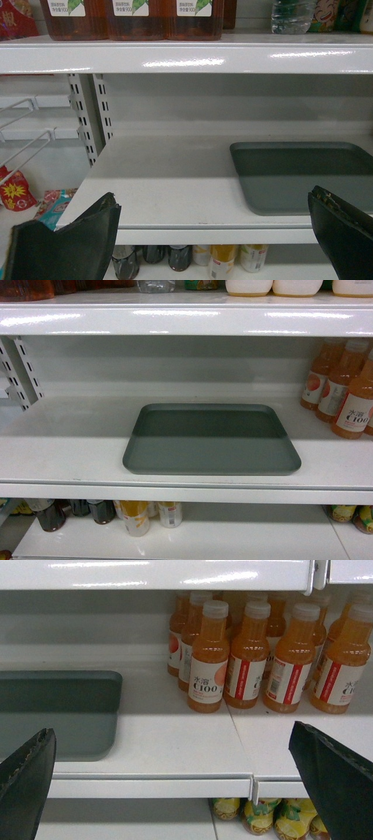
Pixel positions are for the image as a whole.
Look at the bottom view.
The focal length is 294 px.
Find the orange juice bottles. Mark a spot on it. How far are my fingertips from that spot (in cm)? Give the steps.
Where the fingertips would meet: pixel (172, 735), depth ≈ 10.1 cm
Orange juice bottles: pixel (251, 661), depth ≈ 48.7 cm
Ahead = object depth − fingertip depth = 48.7 − 10.1 = 38.6 cm
Right of the fingertips ≈ 16.5 cm
Down from the fingertips ≈ -3.7 cm
Total distance = √(ahead² + right² + down²) = √(38.6² + 16.5² + (-3.7)²) = 42.1 cm
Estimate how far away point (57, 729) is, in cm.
48.4
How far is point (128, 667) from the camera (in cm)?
66.6
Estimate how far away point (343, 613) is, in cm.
48.1
